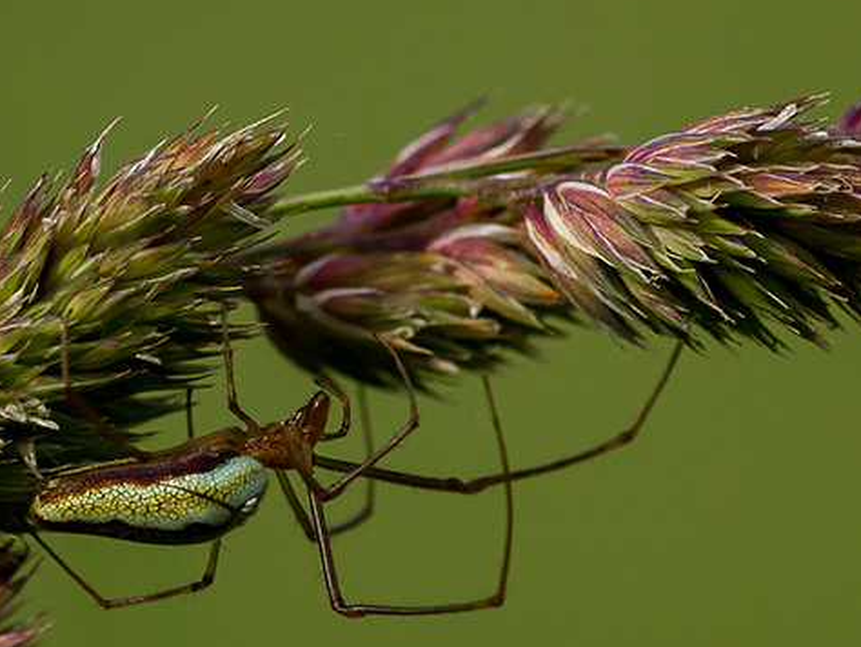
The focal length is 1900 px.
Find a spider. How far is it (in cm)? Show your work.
Pixel: (238, 486)
Edge pixels: (29, 507), (642, 424)
Span in pixels = √((642 − 29)² + (507 − 424)²) = 619 px
Physical span ≈ 2.0 cm
Distance = focal length × physical span ÷ span in pixels = 1900 × 2.0 ÷ 619 = 6.1 cm
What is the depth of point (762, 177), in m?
0.06
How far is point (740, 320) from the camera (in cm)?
5.7
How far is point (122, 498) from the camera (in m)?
0.06
